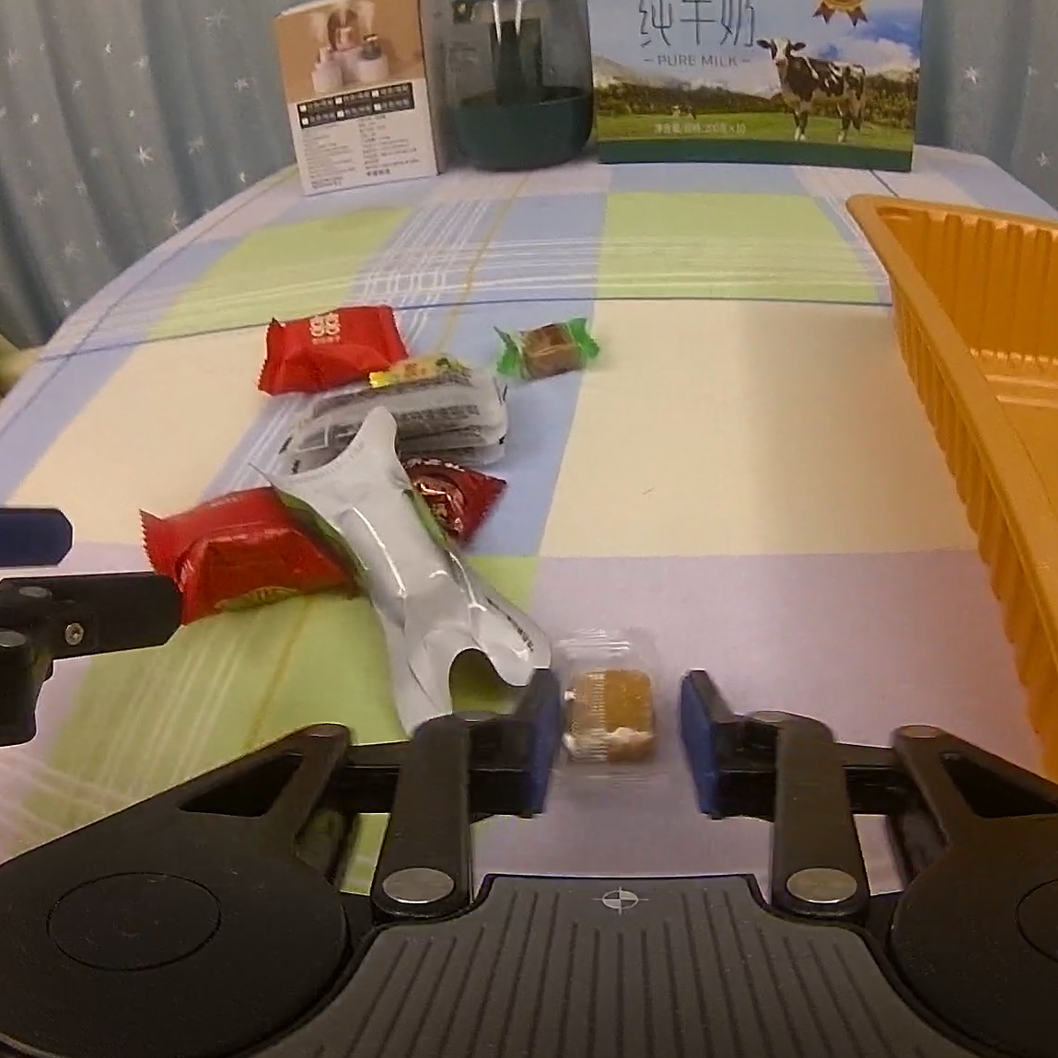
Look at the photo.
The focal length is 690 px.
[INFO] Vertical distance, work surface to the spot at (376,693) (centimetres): 0
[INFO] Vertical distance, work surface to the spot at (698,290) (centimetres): 0
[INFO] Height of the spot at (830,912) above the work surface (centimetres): 9
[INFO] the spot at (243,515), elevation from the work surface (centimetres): 3
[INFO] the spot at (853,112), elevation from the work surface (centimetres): 5
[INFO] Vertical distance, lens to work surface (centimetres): 16
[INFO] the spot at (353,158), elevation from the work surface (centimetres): 3
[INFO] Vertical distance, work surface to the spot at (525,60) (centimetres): 10
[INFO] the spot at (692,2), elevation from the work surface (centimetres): 14
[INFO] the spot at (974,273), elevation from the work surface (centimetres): 4
